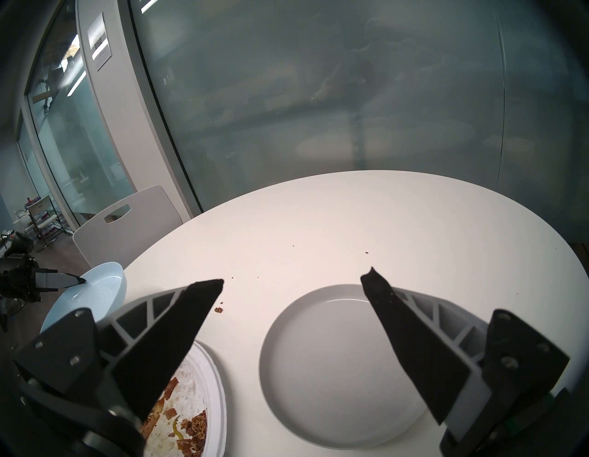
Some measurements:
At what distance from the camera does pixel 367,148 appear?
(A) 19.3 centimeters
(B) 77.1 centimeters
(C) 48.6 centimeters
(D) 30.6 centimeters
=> B
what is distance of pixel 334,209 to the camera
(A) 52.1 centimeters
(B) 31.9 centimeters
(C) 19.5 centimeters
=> A
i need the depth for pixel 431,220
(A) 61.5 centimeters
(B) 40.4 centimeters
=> B
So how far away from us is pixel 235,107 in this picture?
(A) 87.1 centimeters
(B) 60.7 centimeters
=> A
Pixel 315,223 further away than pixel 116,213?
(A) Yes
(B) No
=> B
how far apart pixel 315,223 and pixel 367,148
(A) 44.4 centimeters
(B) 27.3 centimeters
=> A
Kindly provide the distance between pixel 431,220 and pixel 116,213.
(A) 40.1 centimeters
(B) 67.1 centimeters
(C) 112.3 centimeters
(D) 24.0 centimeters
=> C
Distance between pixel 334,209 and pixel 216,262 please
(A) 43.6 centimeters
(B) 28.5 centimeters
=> B
